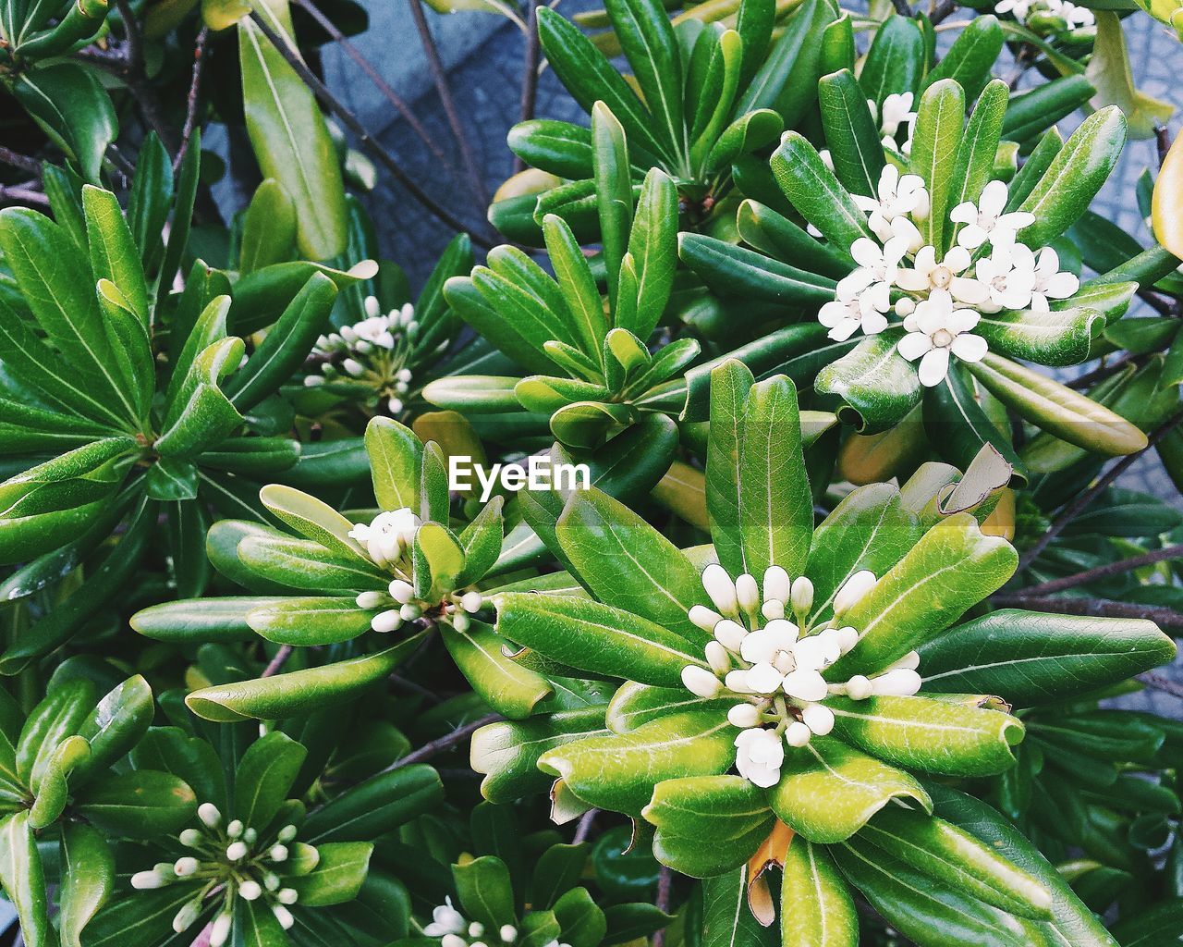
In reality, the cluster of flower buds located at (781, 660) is 54mm wide.
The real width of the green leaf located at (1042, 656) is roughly 24mm.
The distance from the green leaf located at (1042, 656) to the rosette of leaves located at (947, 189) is 147mm.
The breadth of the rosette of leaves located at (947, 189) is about 146mm.
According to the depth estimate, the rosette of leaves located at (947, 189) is 366mm from the camera.
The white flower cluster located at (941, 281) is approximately 67mm in width.
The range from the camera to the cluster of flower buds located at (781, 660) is 307mm.
